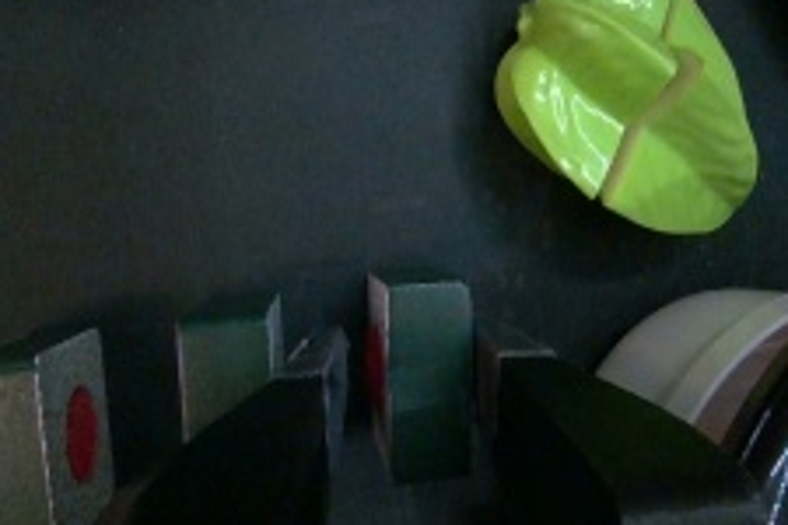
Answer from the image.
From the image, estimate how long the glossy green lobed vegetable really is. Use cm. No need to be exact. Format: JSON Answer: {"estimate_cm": 7}
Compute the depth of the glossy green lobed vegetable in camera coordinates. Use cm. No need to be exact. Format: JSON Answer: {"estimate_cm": 14}
